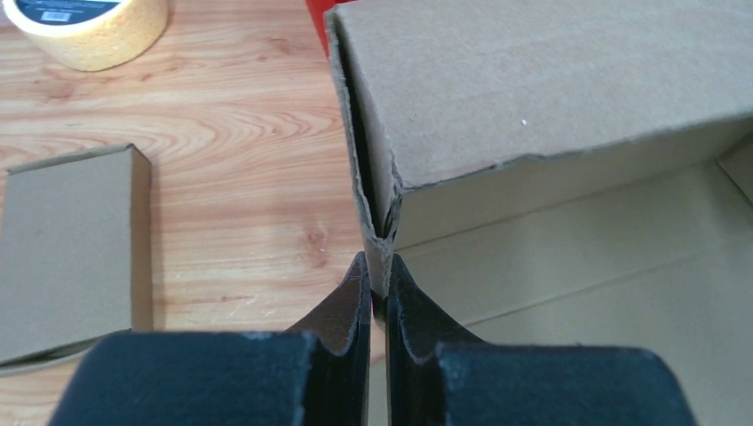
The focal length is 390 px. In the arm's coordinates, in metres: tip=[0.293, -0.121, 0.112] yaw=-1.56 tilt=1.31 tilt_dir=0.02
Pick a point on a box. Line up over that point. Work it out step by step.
Box: at (589, 201)
Spot straight below the gripper: (386, 309)
Gap right in the picture ≈ 0.139 m
Gap up in the picture ≈ 0.071 m
Picture right, in the arm's axes = (cos(yaw), sin(yaw)) = (cos(-1.56), sin(-1.56)) = (0.011, -1.000)
Picture up, in the arm's axes = (-sin(yaw), cos(yaw)) = (1.000, 0.011)
Move = gap right * picture right + gap up * picture up = 0.139 * (0.011, -1.000) + 0.071 * (1.000, 0.011) = (0.073, -0.138) m
Goal = tip + move = (0.293, -0.121) + (0.073, -0.138) = (0.366, -0.259) m
Length of the move = sqrt(0.073^2 + (-0.138)^2) = 0.156 m
Already lined up (within 0.02 m)? 0.156 >= 0.02, so no
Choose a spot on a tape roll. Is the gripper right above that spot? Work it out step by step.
Tape roll: at (95, 33)
Spot straight below the gripper: (386, 309)
Gap right in the picture ≈ -0.221 m
Gap up in the picture ≈ 0.200 m
Picture right, in the arm's axes = (cos(yaw), sin(yaw)) = (cos(-1.56), sin(-1.56)) = (0.011, -1.000)
Picture up, in the arm's axes = (-sin(yaw), cos(yaw)) = (1.000, 0.011)
Move = gap right * picture right + gap up * picture up = -0.221 * (0.011, -1.000) + 0.200 * (1.000, 0.011) = (0.198, 0.223) m
Goal = tip + move = (0.293, -0.121) + (0.198, 0.223) = (0.491, 0.102) m
Length of the move = sqrt(0.198^2 + 0.223^2) = 0.298 m
Lined up (within 0.02 m)? 0.298 >= 0.02, so no
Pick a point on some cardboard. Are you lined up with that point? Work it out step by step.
Cardboard: at (74, 231)
Spot straight below the gripper: (386, 309)
Gap right in the picture ≈ -0.194 m
Gap up in the picture ≈ 0.042 m
Picture right, in the arm's axes = (cos(yaw), sin(yaw)) = (cos(-1.56), sin(-1.56)) = (0.011, -1.000)
Picture up, in the arm's axes = (-sin(yaw), cos(yaw)) = (1.000, 0.011)
Move = gap right * picture right + gap up * picture up = -0.194 * (0.011, -1.000) + 0.042 * (1.000, 0.011) = (0.040, 0.194) m
Goal = tip + move = (0.293, -0.121) + (0.040, 0.194) = (0.333, 0.073) m
Length of the move = sqrt(0.040^2 + 0.194^2) = 0.198 m
Lined up (within 0.02 m)? 0.198 >= 0.02, so no
